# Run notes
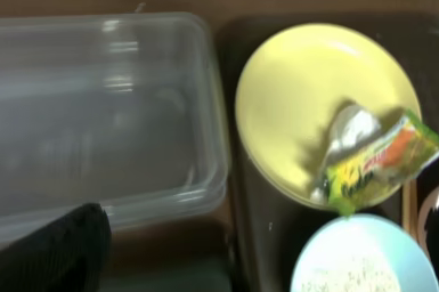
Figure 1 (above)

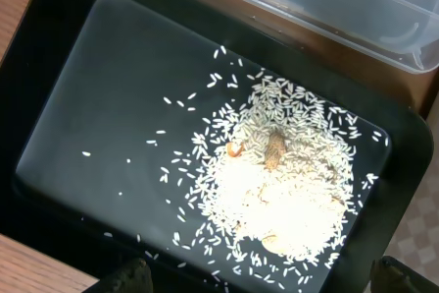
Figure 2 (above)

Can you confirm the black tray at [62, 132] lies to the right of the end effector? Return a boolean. false
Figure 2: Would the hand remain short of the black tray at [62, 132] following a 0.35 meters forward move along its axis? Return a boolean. false
